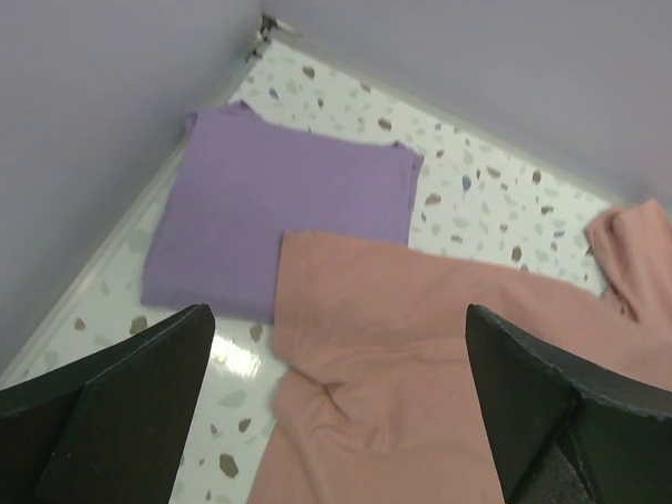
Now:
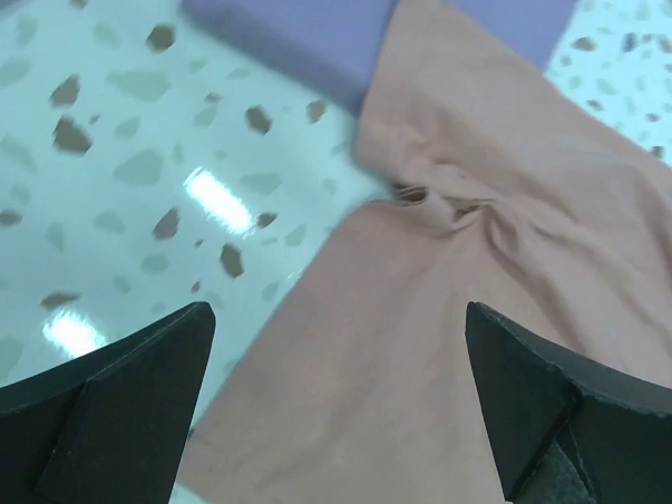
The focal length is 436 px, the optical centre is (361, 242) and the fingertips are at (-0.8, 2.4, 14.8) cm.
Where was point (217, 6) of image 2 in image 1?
[164, 293]
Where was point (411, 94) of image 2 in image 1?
[305, 302]
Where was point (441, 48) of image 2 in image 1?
[320, 262]
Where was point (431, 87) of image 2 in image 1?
[319, 292]
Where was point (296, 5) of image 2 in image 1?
[217, 273]
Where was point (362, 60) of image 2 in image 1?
[270, 292]
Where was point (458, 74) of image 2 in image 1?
[336, 274]
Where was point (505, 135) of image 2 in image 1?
[387, 301]
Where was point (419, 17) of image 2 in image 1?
[299, 248]
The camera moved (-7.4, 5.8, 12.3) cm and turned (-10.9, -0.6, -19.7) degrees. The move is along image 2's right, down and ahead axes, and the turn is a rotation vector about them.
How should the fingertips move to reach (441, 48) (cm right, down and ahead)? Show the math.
Same point in image 1: (320, 262)
Lens distortion: small
Corrected for the turn = (320, 262) rotated by (10.9, 0.6, 19.7) degrees = (334, 166)
Disparity in y = 166 - 48 = 118 px
Pixels from centre = 166 - 242 = -76 px
Depth = (focal length * move down - pixels from centre * move ahead) / disparity = (436 * 5.8 - (-76) * 12.3) / 118 = (2528.8 - (-934.8)) / 118 = 3463.6 / 118 = 29.4 cm
Right of the camera = (x - centre x) * depth / focal length = (441 - 361) * 29.4 / 436 = 5.4 cm
Down from the camera = (y - centre y) * depth / focal length = (48 - 242) * 29.4 / 436 = -13.1 cm
Offset = (right, down, depth) - fingertips = (5.4, -13.1, 29.4) - (-0.8, 2.4, 14.8) = (6.2, -15.5, 14.6) cm
Between the fingers? no
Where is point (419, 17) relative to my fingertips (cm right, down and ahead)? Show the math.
Same point in image 1: (299, 248)
Lens distortion: small
Corrected for the turn = (299, 248) rotated by (10.9, 0.6, 19.7) degrees = (318, 145)
Disparity in y = 145 - 17 = 128 px
Pixels from centre = 145 - 242 = -97 px
Depth = (focal length * move down - pixels from centre * move ahead) / disparity = (436 * 5.8 - (-97) * 12.3) / 128 = (2528.8 - (-1193.1)) / 128 = 3721.9 / 128 = 29.1 cm
Right of the camera ≈ 3.9 cm
Down from the camera ≈ -15.2 cm
Offset = (right, down, depth) - fingertips = (3.9, -15.2, 29.1) - (-0.8, 2.4, 14.8) = (4.7, -17.6, 14.3) cm
Between the fingers? no
